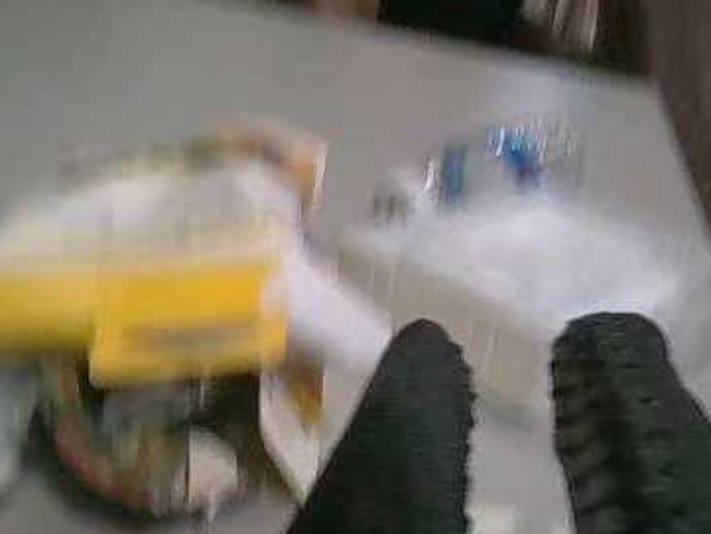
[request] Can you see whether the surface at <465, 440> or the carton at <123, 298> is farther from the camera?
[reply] carton at <123, 298>
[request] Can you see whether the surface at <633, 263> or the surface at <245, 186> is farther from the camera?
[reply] surface at <633, 263>
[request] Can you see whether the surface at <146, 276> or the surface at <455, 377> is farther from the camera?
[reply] surface at <146, 276>
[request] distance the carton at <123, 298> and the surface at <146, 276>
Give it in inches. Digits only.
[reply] 0.3
